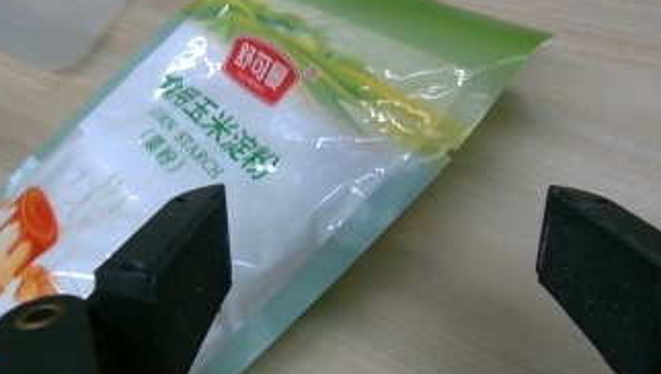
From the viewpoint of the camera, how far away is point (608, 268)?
0.245 ft

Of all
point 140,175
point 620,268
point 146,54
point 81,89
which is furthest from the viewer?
point 81,89

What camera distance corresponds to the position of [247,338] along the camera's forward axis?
13.0 centimetres

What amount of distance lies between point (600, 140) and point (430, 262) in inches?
2.73

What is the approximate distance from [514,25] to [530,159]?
0.144ft

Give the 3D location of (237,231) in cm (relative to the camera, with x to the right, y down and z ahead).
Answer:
(-2.8, 1.3, 13.6)

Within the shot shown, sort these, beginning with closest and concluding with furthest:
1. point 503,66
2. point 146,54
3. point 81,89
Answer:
1. point 503,66
2. point 146,54
3. point 81,89

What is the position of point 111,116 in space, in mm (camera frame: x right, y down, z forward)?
(-82, -27, 170)

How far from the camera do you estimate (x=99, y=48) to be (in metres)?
0.228

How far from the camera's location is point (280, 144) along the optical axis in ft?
0.485

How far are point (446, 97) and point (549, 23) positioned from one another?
0.218ft

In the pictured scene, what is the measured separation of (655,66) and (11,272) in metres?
0.220

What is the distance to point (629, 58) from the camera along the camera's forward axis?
0.492 feet

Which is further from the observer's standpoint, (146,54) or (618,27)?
(146,54)

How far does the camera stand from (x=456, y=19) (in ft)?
0.462

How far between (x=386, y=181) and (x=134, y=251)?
76 millimetres

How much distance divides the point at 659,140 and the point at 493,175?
0.053m

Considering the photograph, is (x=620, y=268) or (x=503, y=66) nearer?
(x=620, y=268)

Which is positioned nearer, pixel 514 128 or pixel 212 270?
pixel 212 270

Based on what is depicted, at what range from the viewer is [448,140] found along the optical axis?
126mm

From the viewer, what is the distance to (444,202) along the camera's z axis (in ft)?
0.499

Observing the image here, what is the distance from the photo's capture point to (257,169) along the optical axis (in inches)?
5.70

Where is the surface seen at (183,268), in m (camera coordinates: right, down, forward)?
(-0.024, 0.013, 0.075)
